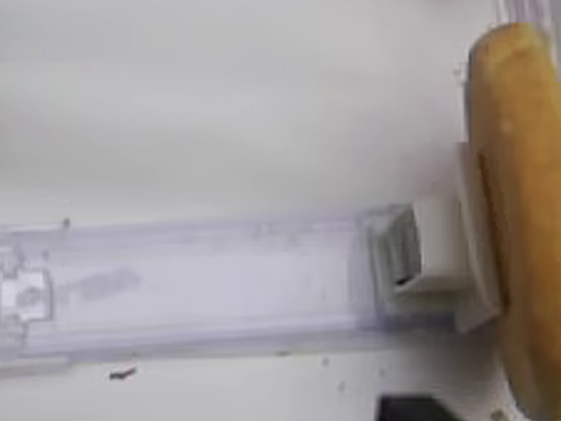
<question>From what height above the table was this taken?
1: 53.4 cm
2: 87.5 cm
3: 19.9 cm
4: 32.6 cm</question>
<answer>4</answer>
